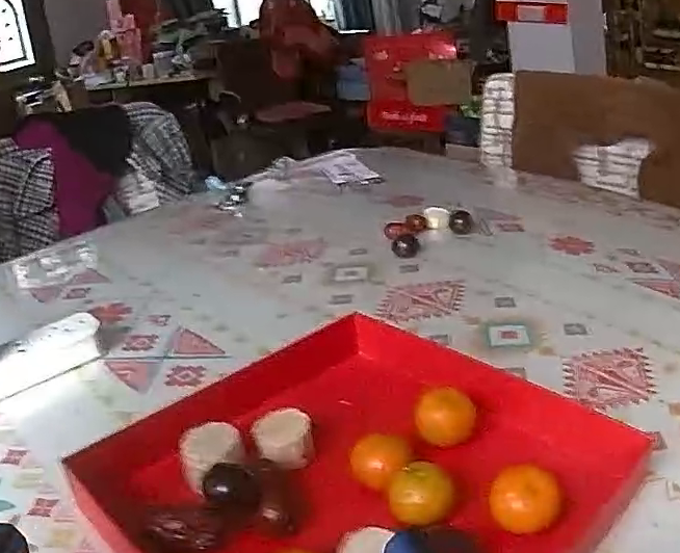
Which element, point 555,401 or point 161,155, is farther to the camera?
point 161,155

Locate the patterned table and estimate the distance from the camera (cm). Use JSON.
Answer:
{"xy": [578, 295], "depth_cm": 54.4}

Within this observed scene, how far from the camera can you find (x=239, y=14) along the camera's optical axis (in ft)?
19.727

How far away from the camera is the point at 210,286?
0.625 metres

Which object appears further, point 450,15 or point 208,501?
point 450,15

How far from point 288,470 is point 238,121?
3506mm

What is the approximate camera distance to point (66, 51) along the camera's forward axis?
16.521 ft

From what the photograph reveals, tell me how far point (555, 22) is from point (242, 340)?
2.533 m

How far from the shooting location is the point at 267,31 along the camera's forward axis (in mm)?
3696

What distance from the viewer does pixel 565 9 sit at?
8.056ft

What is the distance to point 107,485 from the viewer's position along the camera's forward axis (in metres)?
0.344

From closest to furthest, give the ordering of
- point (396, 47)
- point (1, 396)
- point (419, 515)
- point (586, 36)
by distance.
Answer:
point (419, 515), point (1, 396), point (586, 36), point (396, 47)

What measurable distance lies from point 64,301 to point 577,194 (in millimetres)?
651

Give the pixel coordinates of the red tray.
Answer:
(609, 472)

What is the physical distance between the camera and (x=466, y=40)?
292.7 centimetres

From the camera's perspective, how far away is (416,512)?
29.5cm

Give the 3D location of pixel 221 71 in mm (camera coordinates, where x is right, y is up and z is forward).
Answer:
(-652, 1233, 3624)

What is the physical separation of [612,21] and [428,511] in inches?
146.94

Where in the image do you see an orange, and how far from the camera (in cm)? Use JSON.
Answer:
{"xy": [526, 498], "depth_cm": 28.5}

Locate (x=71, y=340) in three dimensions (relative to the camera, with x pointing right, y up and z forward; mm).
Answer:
(-218, -50, 486)
